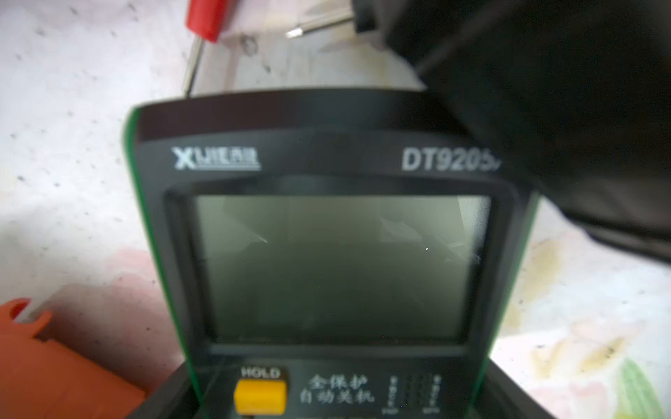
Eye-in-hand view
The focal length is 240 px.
Q1. What is the depth value of point (300, 39)? Report lengths in cm. Use a full sentence.
A1. The camera sees point (300, 39) at a depth of 6.0 cm.

Q2. Looking at this photo, what's the depth of point (575, 370)? Report lengths in cm. Use a full sentence.
A2. In camera coordinates, point (575, 370) has a depth of 10.4 cm.

Q3. Point (320, 56) — depth? Report lengths in cm. Use a full sentence.
A3. The depth of point (320, 56) is 6.1 cm.

